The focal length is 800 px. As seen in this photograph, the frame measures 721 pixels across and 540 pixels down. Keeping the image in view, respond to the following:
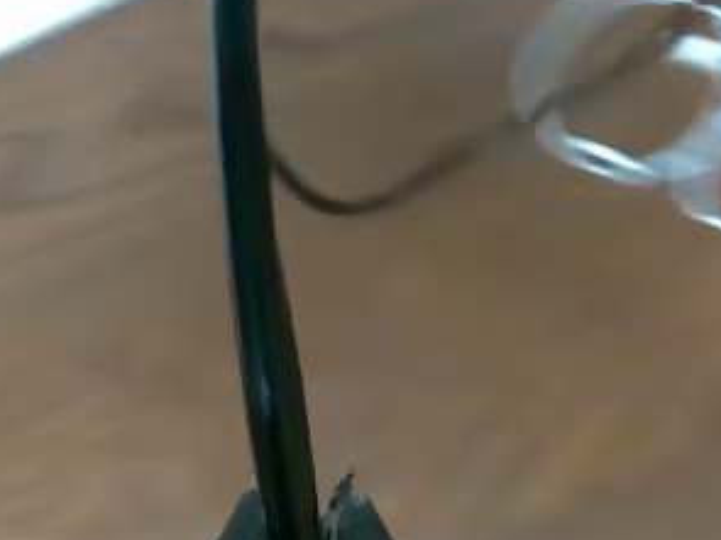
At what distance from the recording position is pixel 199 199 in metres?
0.417

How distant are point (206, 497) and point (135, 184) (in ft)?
0.558

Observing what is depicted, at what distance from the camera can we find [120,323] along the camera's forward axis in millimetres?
397

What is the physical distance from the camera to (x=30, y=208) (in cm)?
42.2

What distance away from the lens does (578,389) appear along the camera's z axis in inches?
14.63

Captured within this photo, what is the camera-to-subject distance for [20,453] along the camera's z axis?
1.245ft

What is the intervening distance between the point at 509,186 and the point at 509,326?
0.072 m

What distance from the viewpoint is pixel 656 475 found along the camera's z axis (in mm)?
358

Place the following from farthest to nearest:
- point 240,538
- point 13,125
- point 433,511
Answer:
point 13,125 > point 433,511 > point 240,538

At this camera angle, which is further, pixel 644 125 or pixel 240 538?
pixel 644 125

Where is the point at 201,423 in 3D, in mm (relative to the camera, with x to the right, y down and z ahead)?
(-77, 75, 378)

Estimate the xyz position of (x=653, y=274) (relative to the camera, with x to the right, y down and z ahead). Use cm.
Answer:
(13.7, 0.3, 38.7)

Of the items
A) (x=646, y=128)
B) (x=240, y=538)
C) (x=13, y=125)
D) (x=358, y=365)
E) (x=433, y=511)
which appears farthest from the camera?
(x=13, y=125)

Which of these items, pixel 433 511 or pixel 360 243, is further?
pixel 360 243

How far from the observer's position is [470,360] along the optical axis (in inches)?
14.94

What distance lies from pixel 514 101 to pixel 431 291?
11.2 centimetres

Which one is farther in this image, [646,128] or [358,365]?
[646,128]

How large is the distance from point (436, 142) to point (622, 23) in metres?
0.118

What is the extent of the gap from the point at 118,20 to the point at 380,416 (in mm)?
274

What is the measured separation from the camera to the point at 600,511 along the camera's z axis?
35.4 centimetres

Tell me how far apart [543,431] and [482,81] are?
7.21 inches

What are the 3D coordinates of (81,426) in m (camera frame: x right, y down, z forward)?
(-0.138, 0.078, 0.382)

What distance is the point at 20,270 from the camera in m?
0.411
